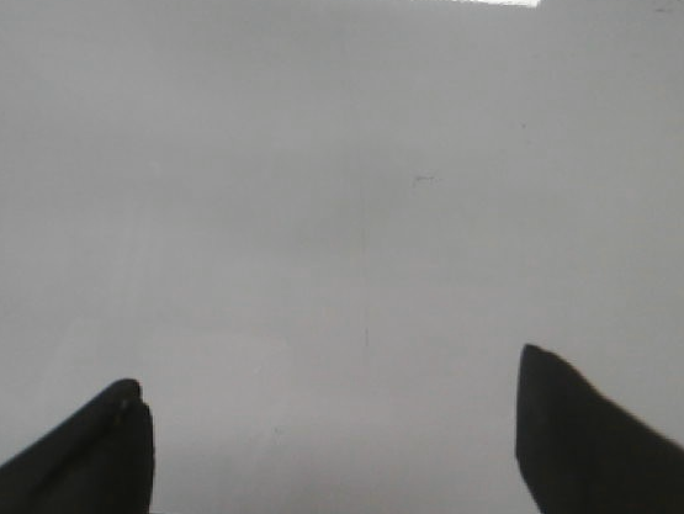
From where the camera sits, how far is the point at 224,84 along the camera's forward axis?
0.297 m

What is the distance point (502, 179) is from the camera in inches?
12.07

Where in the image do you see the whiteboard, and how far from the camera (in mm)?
[343, 194], 314 mm

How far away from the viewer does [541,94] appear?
0.955 ft

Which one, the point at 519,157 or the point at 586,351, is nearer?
the point at 519,157

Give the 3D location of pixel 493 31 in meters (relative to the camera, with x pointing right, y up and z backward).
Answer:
(0.070, 0.104, -0.282)

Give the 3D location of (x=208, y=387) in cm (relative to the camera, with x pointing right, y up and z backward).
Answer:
(-8.0, -7.9, -36.4)

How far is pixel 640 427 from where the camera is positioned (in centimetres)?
9.1

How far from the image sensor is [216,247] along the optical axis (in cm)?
32.9

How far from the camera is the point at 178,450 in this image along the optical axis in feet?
1.264

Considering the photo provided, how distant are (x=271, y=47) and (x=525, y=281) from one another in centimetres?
17.7

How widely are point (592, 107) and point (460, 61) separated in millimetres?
66

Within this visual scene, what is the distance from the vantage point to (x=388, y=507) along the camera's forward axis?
389 mm

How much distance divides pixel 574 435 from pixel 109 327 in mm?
309

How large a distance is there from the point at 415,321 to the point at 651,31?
17.9 centimetres

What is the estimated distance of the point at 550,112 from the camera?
0.964 ft

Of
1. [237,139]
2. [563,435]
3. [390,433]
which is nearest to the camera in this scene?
[563,435]

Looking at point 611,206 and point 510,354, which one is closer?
point 611,206
